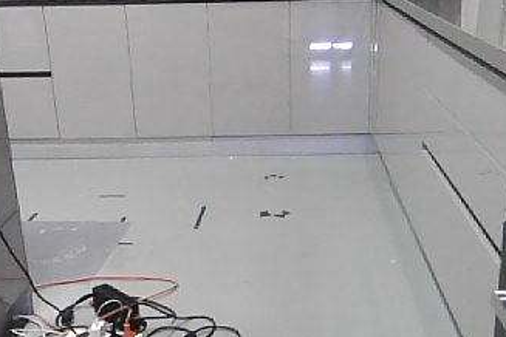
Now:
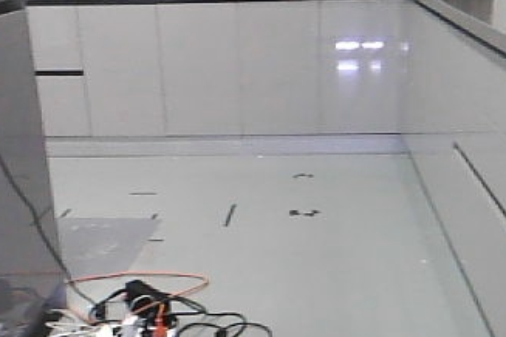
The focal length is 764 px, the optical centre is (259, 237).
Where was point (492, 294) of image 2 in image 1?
[461, 294]
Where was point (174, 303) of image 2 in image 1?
[142, 307]
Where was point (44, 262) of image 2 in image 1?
[7, 267]
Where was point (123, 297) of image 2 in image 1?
[90, 302]
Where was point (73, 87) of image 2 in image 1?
[40, 88]
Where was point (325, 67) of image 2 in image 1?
[296, 68]
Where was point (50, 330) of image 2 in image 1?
[15, 336]
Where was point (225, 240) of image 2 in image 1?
[195, 242]
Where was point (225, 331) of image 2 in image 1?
[194, 335]
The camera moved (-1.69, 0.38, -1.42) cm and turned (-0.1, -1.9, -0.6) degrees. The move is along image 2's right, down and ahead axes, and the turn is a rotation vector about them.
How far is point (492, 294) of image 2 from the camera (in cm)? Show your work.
In image 1: (461, 294)
Lens distortion: small
With the camera's turn undone = (461, 294) rotated by (0.1, 1.9, 0.6) degrees = (488, 295)
Disparity in x = 488 - 492 = -4 px, too small to triangulate
Depth by eye ≈ 192.5 cm
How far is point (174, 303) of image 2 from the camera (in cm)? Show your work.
In image 1: (142, 307)
Lens distortion: small
With the camera's turn undone = (142, 307) rotated by (0.1, 1.9, 0.6) degrees = (167, 304)
Disparity in x = 167 - 174 = -7 px, too small to triangulate
Depth by eye ≈ 232.5 cm
